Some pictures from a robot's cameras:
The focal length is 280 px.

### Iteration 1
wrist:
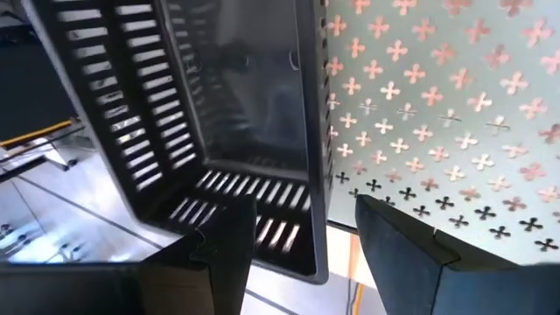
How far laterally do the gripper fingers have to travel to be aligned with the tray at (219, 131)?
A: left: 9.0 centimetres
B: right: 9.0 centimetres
A: left: 9.0 centimetres


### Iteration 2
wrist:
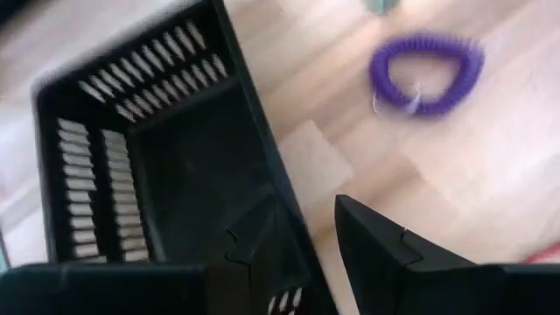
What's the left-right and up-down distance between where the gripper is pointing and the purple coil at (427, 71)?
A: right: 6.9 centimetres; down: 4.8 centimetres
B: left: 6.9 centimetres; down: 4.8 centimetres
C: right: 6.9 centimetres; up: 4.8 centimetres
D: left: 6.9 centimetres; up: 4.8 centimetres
C: right: 6.9 centimetres; up: 4.8 centimetres

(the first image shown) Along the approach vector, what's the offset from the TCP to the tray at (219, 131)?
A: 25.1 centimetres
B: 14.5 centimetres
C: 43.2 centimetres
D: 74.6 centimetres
A: 25.1 centimetres

